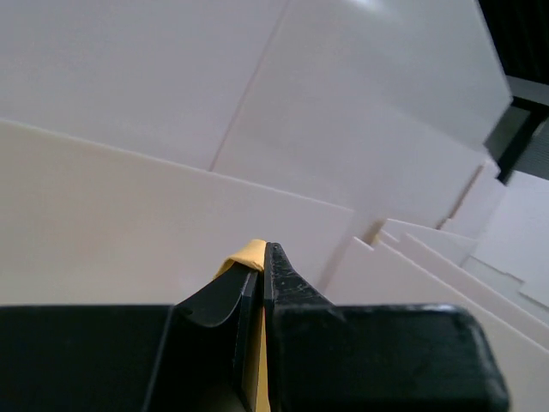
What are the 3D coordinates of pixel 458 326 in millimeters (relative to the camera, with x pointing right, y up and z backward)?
(18, -12, -33)

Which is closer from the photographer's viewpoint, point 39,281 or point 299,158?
point 39,281

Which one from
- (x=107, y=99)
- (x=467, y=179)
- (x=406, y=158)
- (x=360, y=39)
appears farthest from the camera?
(x=467, y=179)

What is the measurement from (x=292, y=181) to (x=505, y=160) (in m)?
1.818

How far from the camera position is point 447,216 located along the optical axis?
5.033ft

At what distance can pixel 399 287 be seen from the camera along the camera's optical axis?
90.2cm

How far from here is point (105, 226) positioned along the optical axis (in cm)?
50.4

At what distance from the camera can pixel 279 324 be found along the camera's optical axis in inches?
1.30

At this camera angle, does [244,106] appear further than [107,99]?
Yes

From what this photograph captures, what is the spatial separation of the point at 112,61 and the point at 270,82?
0.250m

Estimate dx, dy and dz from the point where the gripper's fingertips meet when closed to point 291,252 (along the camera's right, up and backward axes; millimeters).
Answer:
(42, -90, -707)

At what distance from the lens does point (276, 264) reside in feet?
0.365

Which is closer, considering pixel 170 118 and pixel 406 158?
pixel 170 118

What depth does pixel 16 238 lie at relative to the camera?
0.438 m

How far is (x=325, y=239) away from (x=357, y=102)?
1.245 feet

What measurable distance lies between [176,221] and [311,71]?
1.187ft

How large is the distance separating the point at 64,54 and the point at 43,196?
7.04 inches

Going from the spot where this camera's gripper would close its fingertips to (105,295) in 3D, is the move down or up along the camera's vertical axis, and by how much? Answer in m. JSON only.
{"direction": "down", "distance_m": 0.130}

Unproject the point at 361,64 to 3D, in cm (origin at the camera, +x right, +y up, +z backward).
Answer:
(17.4, 30.0, -68.6)

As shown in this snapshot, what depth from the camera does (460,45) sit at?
2.947 ft

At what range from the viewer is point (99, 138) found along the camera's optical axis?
17.14 inches

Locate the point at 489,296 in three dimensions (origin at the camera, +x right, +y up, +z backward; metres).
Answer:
(0.588, -0.237, -0.920)

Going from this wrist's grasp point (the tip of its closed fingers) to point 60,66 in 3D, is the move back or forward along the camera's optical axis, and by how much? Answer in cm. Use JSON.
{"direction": "forward", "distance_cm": 22.3}

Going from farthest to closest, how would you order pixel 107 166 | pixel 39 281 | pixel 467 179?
pixel 467 179, pixel 39 281, pixel 107 166

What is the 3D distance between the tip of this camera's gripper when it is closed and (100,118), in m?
0.375

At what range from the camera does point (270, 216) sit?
0.735 metres

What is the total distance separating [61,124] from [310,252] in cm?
66.0
